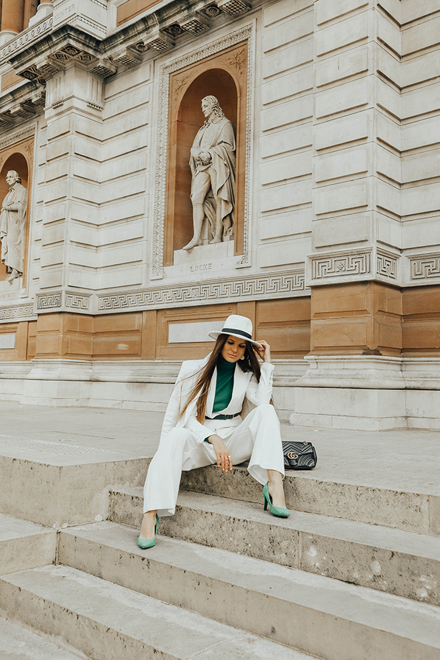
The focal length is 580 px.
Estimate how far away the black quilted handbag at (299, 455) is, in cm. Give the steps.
Opposite edges: (283, 455), (316, 455)
Real span ≈ 24.5 cm
Span in the image = 316 − 283 = 33 px
Distance from the camera = focal length × real span ÷ span in the image = 580 × 24.5 ÷ 33 = 430.6 cm
